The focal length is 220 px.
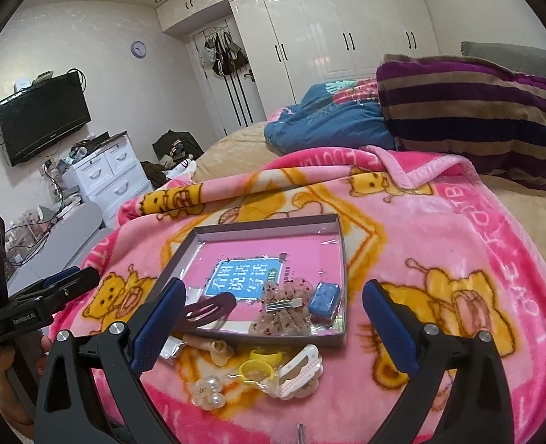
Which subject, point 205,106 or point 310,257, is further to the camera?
point 205,106

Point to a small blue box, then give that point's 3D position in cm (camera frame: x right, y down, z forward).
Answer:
(324,298), at (6.4, 9.4, 26.1)

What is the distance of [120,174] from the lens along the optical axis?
1.298 metres

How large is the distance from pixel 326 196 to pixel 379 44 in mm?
2518

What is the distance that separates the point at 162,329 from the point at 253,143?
118.0cm

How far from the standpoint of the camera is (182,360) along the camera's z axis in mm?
253

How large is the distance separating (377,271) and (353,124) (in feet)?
1.408

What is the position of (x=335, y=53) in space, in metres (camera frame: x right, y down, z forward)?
(0.702, -1.891, 1.901)

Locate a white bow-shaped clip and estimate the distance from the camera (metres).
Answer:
(300, 367), 0.198 metres

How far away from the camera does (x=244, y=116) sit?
3.095 meters

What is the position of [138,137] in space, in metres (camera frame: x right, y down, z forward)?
(-1.338, -0.841, 1.816)

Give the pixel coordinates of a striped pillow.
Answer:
(468, 112)

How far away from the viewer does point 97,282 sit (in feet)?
0.475

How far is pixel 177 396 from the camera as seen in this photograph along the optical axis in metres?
0.204

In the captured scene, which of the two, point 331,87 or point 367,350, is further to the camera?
point 331,87

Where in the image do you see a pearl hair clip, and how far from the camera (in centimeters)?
[207,391], 18.9 centimeters

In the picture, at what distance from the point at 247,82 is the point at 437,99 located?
3017 mm

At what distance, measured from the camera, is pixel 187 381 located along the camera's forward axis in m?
0.224

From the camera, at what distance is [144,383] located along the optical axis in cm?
21.6

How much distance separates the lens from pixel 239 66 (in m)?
2.562

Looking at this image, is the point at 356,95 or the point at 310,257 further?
the point at 356,95

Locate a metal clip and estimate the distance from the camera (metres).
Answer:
(285, 305), 0.261 metres
